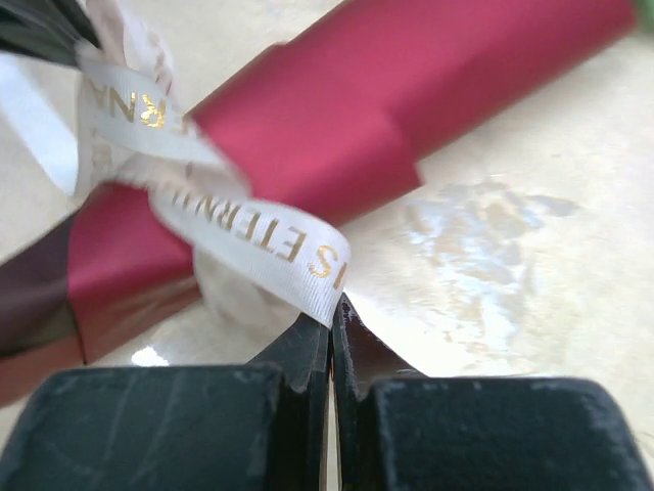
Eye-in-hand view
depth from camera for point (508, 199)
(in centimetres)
26.0 cm.

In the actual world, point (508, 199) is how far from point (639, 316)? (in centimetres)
roughly 10.9 cm

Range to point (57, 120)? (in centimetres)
Around 24.8 cm.

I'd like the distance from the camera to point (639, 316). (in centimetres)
I'd estimate 25.0 cm.

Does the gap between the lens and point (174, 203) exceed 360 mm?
no

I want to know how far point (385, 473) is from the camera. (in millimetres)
I'd estimate 30 mm.

